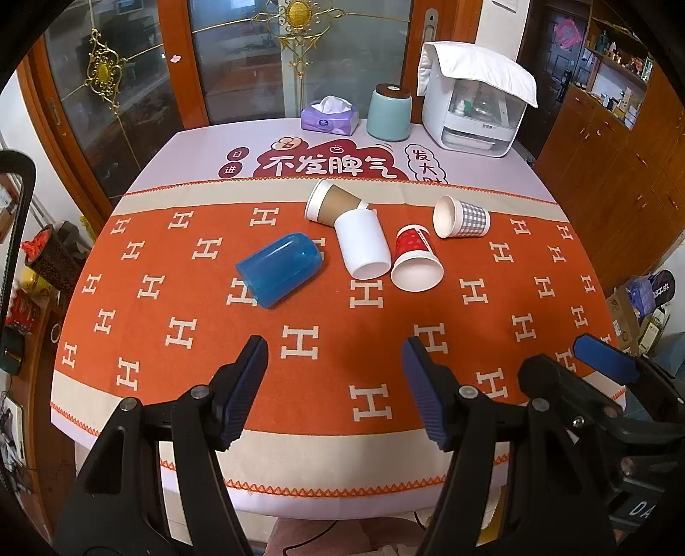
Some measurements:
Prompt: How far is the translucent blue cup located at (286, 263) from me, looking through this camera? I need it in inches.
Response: Around 13.3 inches

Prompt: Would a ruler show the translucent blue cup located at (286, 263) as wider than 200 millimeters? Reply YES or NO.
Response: NO

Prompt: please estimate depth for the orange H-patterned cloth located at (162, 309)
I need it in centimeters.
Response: Around 34.1 centimeters

